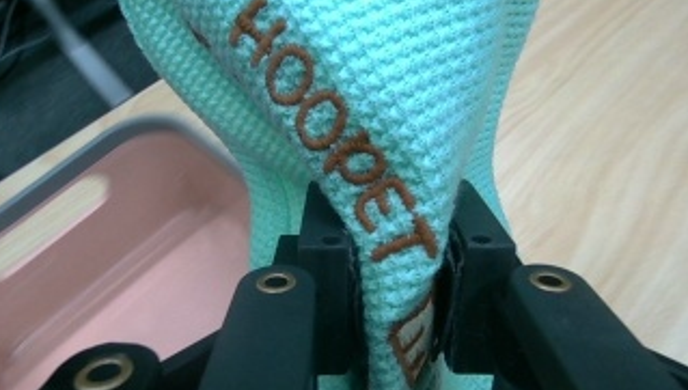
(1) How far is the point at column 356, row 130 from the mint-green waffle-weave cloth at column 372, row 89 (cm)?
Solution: 0.7 cm
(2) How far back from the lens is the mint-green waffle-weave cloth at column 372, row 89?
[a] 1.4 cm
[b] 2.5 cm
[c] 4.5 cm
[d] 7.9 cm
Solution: [d] 7.9 cm
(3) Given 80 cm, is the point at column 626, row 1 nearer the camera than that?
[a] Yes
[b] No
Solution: [a] Yes
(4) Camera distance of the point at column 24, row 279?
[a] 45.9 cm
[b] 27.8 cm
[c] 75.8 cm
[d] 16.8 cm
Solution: [b] 27.8 cm
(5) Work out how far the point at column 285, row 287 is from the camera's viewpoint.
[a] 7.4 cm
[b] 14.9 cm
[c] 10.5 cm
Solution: [a] 7.4 cm
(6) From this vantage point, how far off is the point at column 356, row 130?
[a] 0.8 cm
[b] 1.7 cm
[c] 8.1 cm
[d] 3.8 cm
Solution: [c] 8.1 cm
